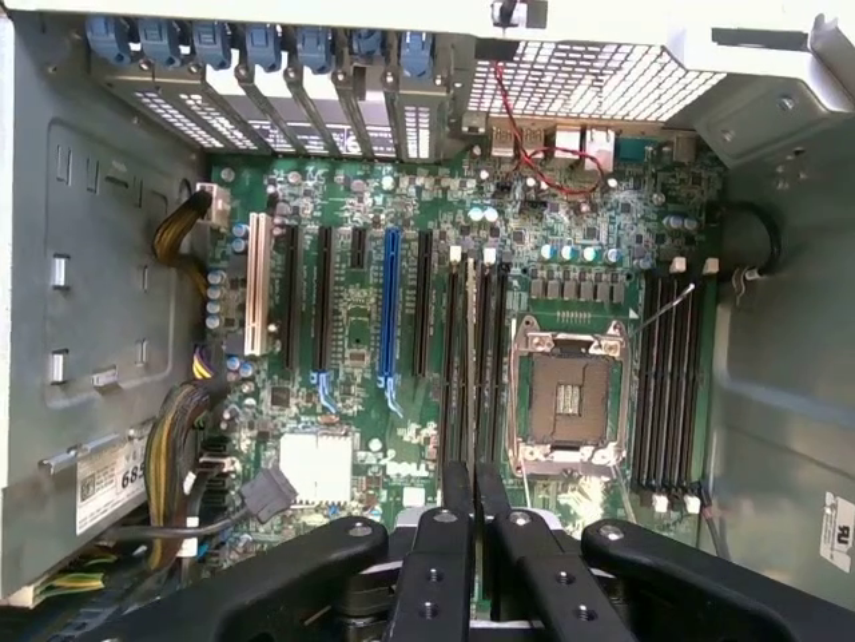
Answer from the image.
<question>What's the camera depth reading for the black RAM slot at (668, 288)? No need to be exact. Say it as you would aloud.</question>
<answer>three hundred twenty-seven millimetres</answer>
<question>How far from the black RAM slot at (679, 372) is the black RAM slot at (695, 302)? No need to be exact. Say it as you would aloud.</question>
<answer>forty-five millimetres</answer>
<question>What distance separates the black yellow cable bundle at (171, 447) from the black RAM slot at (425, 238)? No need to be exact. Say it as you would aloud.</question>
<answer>one hundred eighty millimetres</answer>
